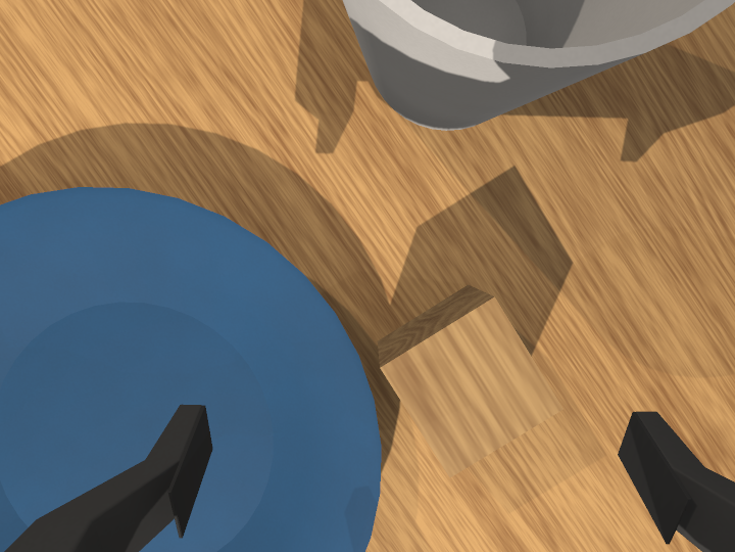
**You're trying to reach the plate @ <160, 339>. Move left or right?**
left

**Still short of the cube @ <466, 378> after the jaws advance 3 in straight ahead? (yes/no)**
No

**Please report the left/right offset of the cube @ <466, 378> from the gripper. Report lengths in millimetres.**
18 right

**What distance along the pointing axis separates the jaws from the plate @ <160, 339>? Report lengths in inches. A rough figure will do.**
3

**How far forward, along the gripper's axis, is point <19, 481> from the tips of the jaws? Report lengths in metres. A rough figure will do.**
0.05

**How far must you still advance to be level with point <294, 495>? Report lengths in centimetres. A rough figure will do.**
4

